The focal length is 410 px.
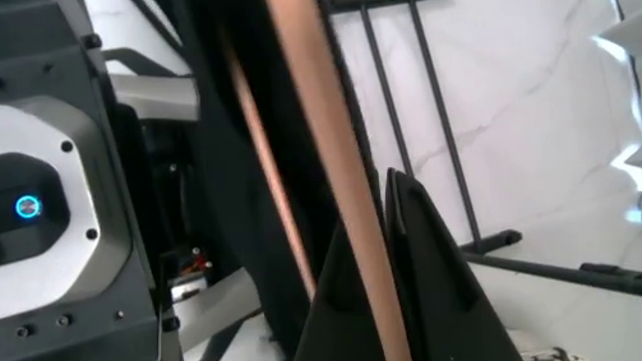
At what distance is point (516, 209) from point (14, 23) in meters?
1.15

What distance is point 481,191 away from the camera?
1122 millimetres

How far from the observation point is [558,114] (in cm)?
118.6

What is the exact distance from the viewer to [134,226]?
0.31 meters

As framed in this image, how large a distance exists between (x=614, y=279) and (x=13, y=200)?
0.73m

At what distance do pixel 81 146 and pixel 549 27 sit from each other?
1.31 metres

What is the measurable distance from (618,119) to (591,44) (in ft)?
0.81

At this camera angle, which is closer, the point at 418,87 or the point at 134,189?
the point at 134,189

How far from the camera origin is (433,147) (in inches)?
43.59

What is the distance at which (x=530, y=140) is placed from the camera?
1.16m

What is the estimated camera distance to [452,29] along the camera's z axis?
114.5cm

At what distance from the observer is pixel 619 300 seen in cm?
117.2

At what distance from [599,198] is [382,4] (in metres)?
0.86

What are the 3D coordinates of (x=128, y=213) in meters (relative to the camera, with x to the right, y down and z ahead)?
(-0.140, 0.024, 0.311)

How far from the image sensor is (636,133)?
4.005 ft

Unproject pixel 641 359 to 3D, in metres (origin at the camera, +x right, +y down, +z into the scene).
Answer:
(0.975, 0.544, 1.168)

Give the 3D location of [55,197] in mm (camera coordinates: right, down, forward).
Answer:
(-183, 12, 298)

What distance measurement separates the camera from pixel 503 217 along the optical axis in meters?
1.13

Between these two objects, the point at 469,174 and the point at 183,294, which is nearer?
the point at 183,294

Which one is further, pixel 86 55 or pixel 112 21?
pixel 112 21

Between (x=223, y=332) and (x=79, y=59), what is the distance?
22.98 inches

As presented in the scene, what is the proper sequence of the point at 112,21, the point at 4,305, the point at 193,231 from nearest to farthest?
the point at 4,305, the point at 193,231, the point at 112,21

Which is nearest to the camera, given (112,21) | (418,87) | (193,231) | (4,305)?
(4,305)
